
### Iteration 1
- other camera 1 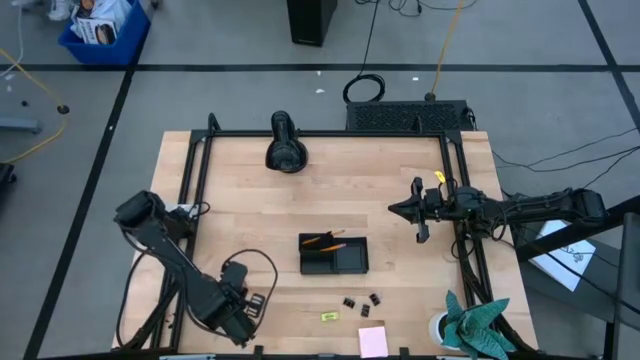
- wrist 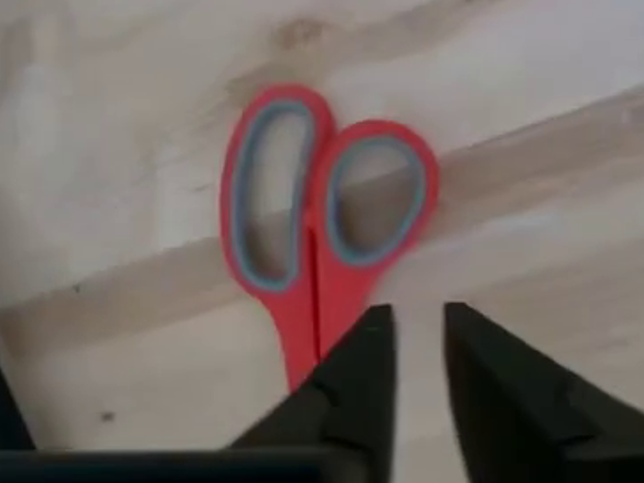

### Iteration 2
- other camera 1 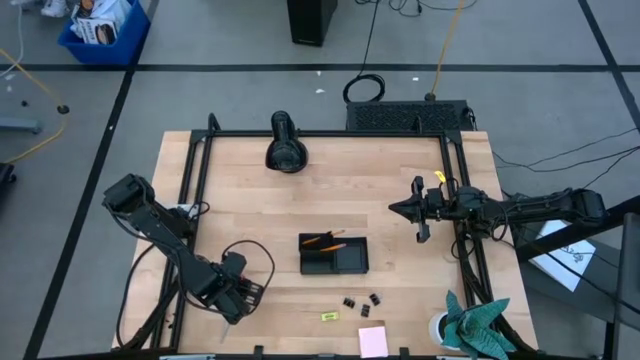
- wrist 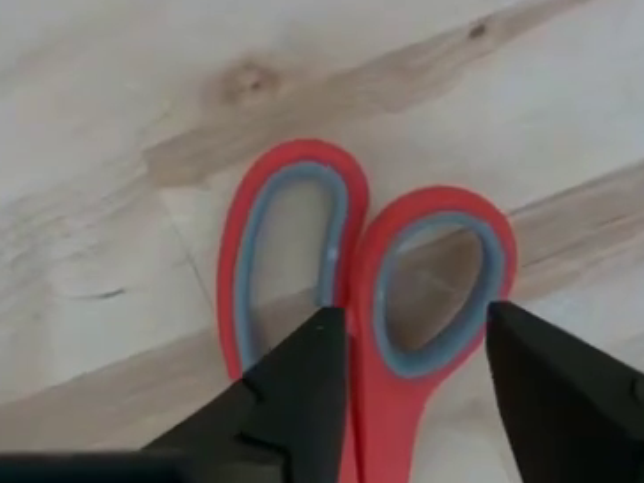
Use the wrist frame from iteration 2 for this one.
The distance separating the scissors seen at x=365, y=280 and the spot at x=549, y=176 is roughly 5.5 centimetres.
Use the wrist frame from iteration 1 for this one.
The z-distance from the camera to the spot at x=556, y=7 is 17.1 centimetres.
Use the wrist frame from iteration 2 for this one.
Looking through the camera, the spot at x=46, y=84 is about 13.7 centimetres away.
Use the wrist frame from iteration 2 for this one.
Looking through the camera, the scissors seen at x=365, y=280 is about 13.7 centimetres away.
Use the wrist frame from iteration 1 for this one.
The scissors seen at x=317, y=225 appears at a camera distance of 19.7 centimetres.
